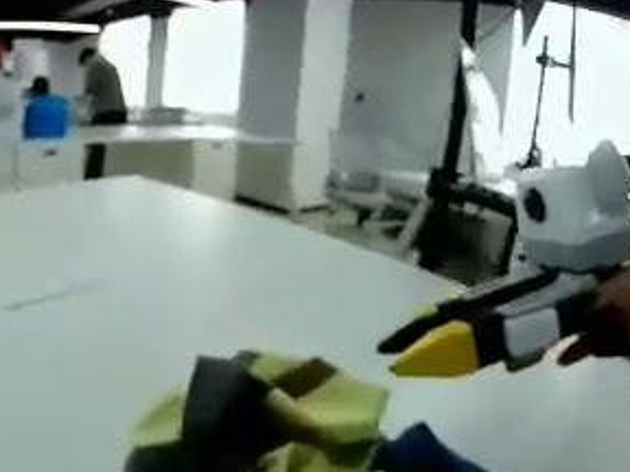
Measured from the camera, the closer of the surface at 136,77 and the surface at 294,269 is the surface at 294,269.
The surface at 12,442 is at a depth of 0.222 metres.
The estimated depth of the surface at 486,9 from the camera is 3.990 metres.
The surface at 383,449 and the surface at 486,9 are 4.750 metres apart.
distance from the surface at 379,228 to the surface at 12,442 is roughly 2.687 metres
